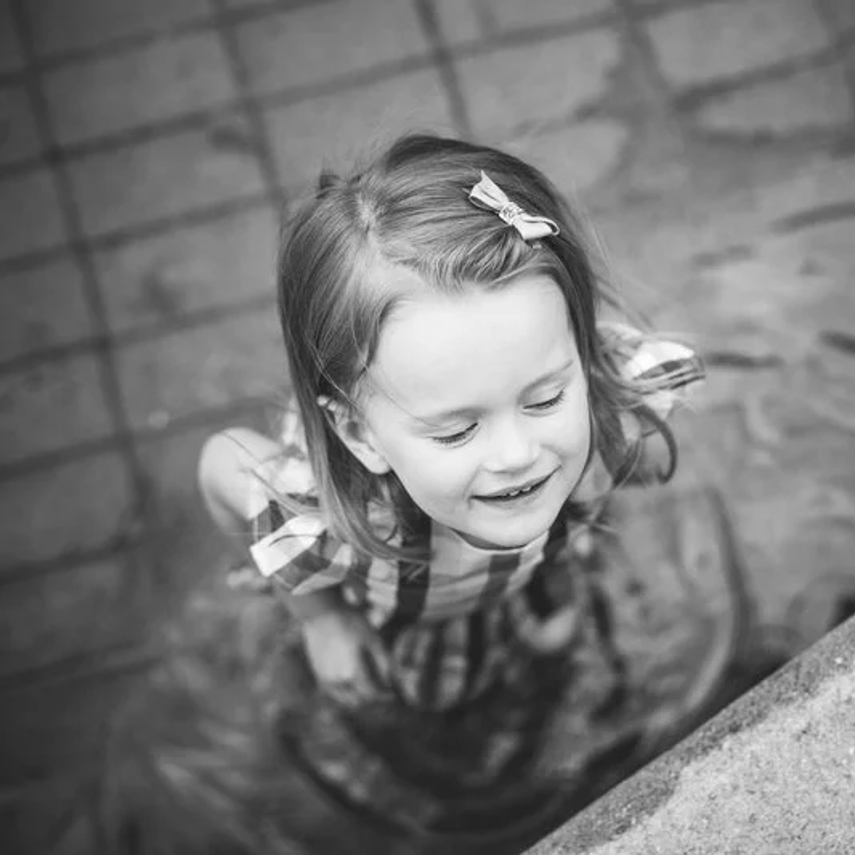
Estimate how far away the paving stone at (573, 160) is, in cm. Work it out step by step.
Endpoints: (510, 152), (624, 125)
Actual size ≈ 23.4 cm
Apparent size = √((624 - 510)² + (152 - 125)²) = 117 px
Focal length ≈ 1080 px
Depth = focal length · actual size / apparent size = 1080 · 23.4 / 117 = 216.0 cm
